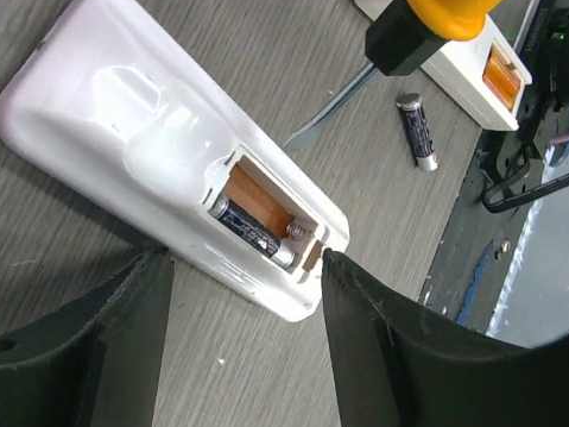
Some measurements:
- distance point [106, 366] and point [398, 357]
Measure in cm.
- Somewhere around 5.0 cm.
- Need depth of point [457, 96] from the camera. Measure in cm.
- Around 25.4 cm.
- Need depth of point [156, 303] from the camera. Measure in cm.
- The camera is 12.5 cm from point [156, 303].
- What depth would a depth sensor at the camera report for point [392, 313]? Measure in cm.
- That's 9.2 cm.
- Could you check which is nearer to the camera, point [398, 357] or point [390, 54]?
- Point [398, 357] is nearer the lens.
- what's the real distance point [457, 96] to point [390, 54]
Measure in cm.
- About 17.7 cm apart.
